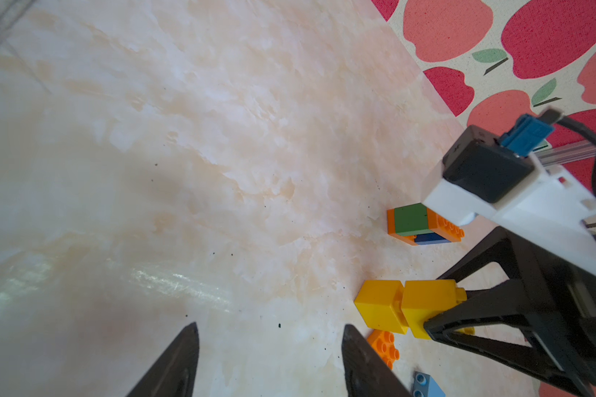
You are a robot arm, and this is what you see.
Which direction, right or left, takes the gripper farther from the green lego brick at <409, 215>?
Left.
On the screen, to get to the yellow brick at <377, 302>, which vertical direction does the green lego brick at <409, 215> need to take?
Down.
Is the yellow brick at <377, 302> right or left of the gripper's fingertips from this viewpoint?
Right.
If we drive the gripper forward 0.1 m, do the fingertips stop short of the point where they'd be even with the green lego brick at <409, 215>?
Yes.
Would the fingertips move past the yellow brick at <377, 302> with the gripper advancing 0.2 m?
Yes.
